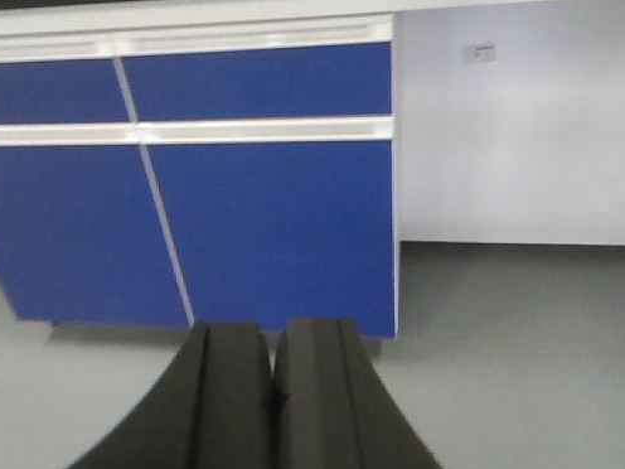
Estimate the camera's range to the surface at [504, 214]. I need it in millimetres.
1366 millimetres.
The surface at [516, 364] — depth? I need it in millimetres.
1190 millimetres.
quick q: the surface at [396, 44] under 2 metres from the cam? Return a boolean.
True
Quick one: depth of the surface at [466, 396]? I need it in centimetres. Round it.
115 centimetres.
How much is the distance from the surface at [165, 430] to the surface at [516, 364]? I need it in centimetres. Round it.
119 centimetres.
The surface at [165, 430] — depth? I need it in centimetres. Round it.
8 centimetres.
